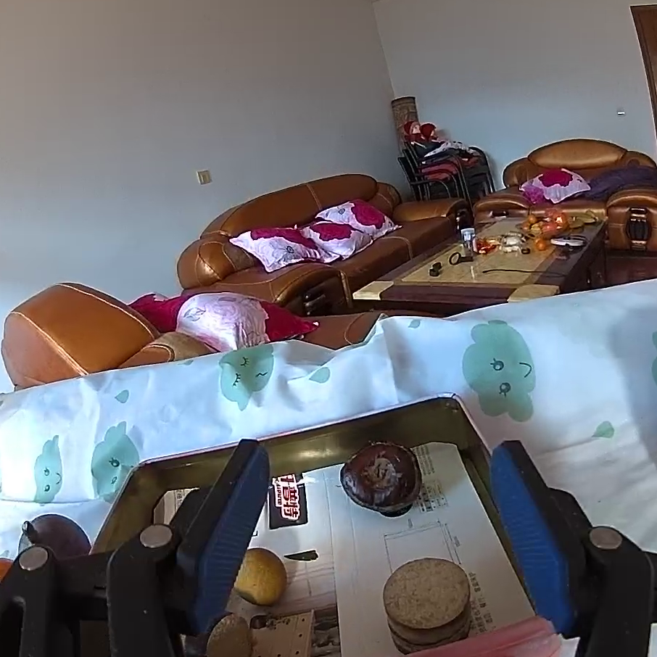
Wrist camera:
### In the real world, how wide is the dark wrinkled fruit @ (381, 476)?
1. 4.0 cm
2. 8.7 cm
1

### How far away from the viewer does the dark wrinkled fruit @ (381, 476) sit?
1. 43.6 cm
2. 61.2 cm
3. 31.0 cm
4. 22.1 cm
4

